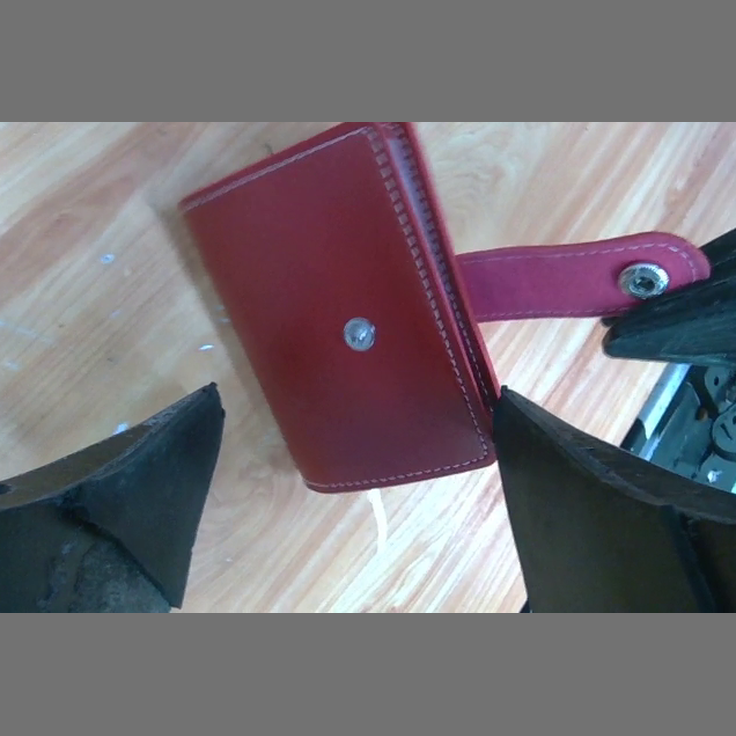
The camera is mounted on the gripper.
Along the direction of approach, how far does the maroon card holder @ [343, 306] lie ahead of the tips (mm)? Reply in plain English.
The approach-axis offset between the TCP and the maroon card holder @ [343, 306] is 14 mm.
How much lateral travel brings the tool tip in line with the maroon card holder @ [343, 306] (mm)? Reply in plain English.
Centering the tool tip on the maroon card holder @ [343, 306] calls for a sideways translation of 4 mm left.
